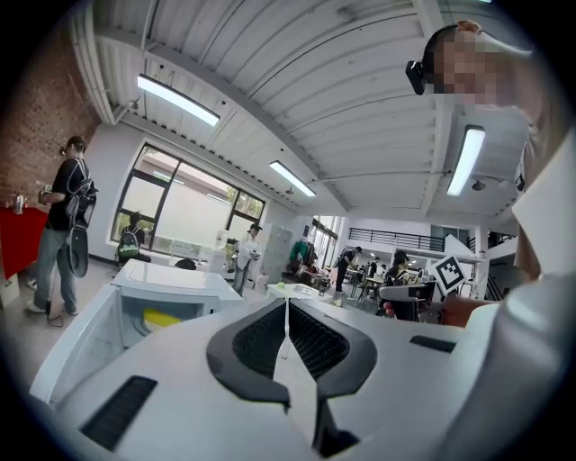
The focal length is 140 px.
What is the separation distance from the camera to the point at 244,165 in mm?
3012

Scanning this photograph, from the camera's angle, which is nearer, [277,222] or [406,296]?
[406,296]

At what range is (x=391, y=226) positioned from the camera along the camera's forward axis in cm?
417.1

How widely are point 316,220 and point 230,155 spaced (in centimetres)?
351.7

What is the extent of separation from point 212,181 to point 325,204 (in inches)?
132.38

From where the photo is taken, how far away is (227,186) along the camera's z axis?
349.0 centimetres

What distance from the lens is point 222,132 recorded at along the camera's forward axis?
1.99 metres

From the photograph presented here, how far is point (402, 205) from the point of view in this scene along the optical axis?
2673mm

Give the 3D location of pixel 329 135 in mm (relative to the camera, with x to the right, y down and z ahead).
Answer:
(603, -1375, 1620)

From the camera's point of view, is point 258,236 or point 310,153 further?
point 258,236

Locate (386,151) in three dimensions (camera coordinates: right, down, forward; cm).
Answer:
(143.1, -117.9, 152.6)

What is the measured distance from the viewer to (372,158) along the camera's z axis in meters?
1.77

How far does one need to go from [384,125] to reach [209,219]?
3912mm

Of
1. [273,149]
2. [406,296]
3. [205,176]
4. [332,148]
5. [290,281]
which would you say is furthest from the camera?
[290,281]

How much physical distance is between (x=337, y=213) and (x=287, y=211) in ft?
5.68

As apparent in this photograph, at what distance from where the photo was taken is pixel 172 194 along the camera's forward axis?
8.348 ft

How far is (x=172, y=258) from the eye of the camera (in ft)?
7.31

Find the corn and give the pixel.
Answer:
[163,318]
